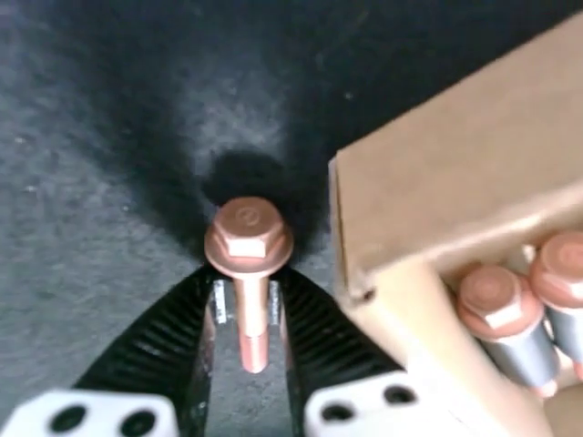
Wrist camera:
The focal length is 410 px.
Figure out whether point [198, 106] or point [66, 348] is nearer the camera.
Point [198, 106]
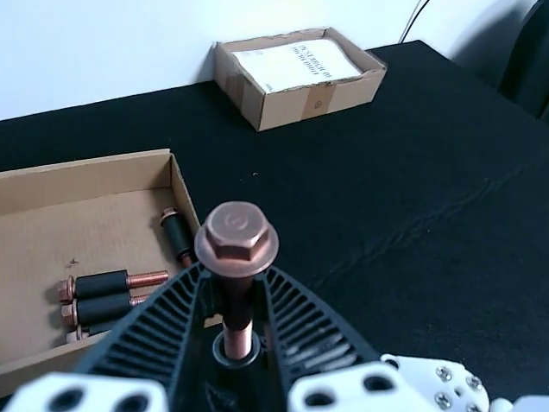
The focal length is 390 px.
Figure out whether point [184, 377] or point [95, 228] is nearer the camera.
Point [184, 377]
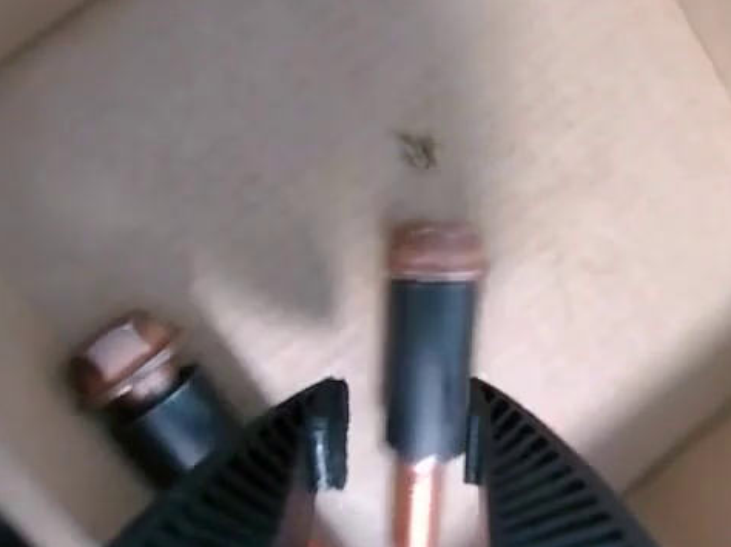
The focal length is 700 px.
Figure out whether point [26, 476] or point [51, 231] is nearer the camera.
Point [26, 476]
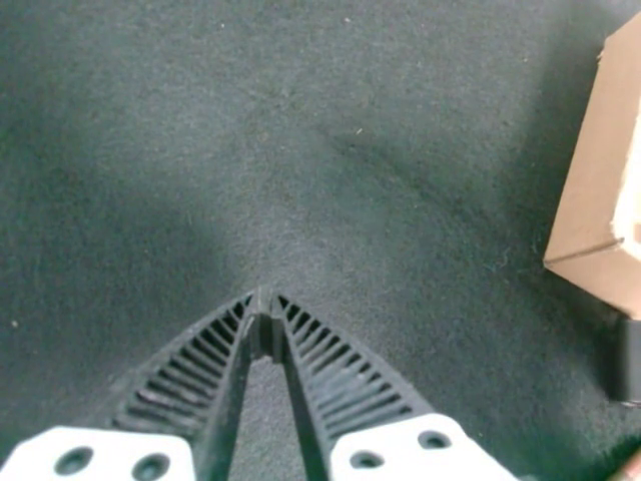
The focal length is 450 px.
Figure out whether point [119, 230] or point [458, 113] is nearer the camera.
Point [119, 230]
